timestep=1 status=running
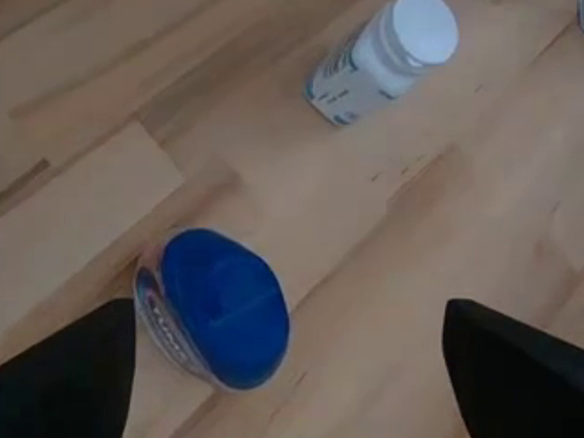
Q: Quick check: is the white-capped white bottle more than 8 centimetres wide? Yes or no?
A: No.
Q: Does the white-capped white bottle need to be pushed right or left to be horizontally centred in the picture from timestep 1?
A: Left.
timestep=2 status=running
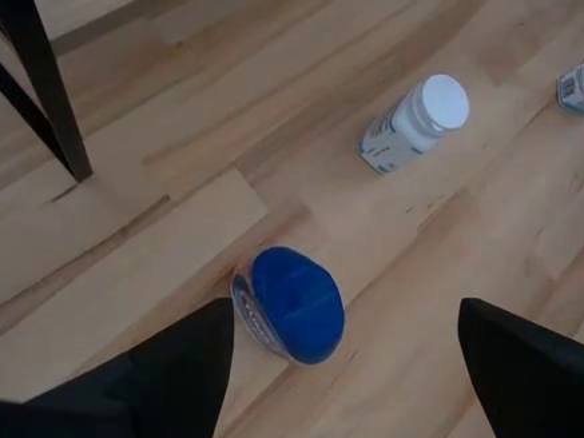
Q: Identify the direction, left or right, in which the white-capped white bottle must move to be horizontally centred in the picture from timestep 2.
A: Left.
